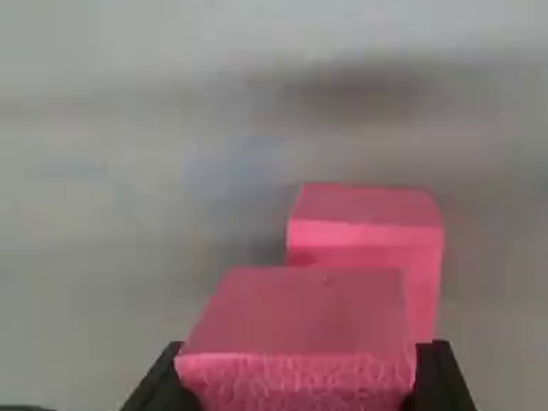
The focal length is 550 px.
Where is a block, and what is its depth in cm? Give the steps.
Location: (343, 224)
Edges: (287, 253), (441, 267)
Span in the image = sqrt((441 - 287)**2 + (267 - 253)**2) = 155 px
True span ~ 6.0 cm
Depth = focal length * true span / span in the image = 550 * 6.0 / 155 = 21.3 cm
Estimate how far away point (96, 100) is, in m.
0.266
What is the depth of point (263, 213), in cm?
27.8
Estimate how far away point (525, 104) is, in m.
0.263
